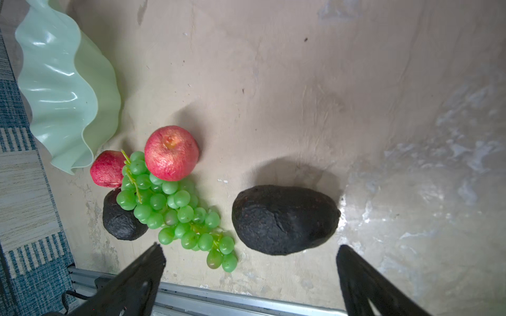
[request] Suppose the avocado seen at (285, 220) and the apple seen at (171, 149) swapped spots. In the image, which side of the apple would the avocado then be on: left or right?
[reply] Left
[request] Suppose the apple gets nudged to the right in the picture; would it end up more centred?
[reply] Yes
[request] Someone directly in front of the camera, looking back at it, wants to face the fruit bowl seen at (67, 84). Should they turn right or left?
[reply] Right
